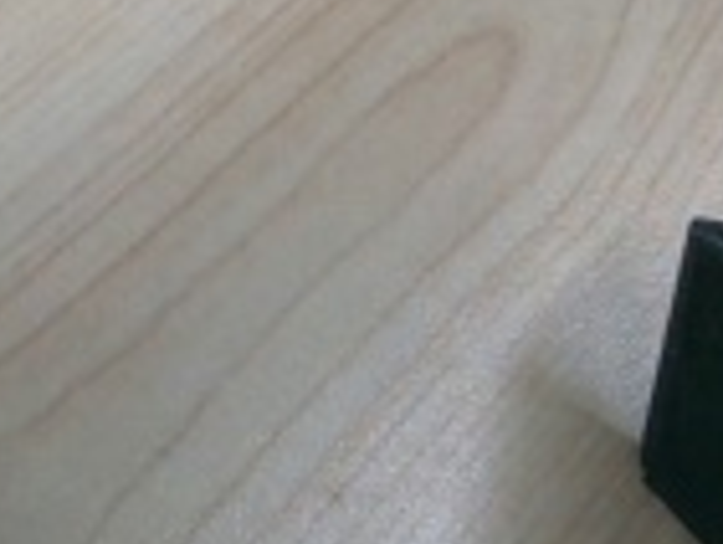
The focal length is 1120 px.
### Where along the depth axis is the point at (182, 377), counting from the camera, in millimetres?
~102 mm

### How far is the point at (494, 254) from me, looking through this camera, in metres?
~0.116 m

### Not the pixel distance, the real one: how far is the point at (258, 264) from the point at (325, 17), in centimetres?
~3.1 cm

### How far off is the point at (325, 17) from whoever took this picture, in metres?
~0.124 m

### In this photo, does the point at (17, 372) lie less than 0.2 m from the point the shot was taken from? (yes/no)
yes

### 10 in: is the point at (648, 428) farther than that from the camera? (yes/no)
no

